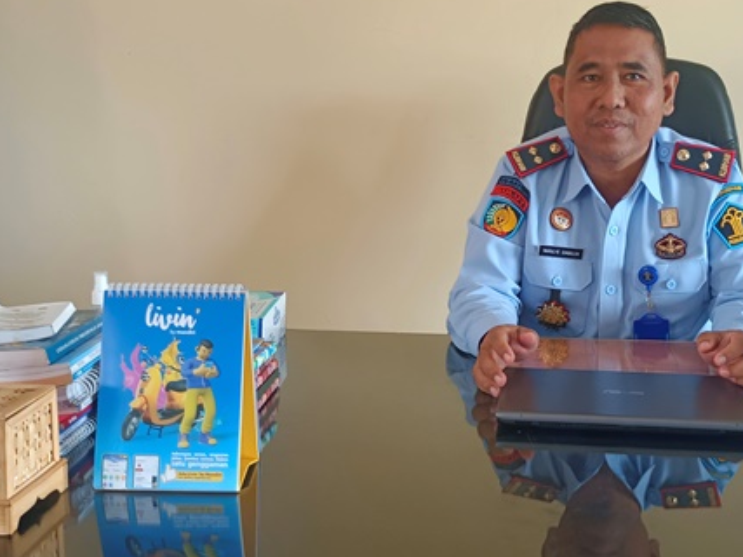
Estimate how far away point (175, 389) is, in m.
0.977
